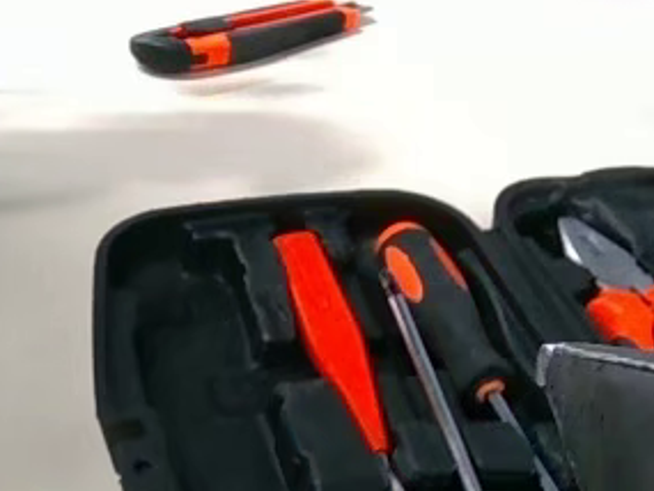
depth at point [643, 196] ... 0.376 metres
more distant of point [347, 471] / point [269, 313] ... point [269, 313]
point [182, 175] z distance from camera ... 0.401 metres
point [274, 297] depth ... 0.302 metres
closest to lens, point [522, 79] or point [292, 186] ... point [292, 186]
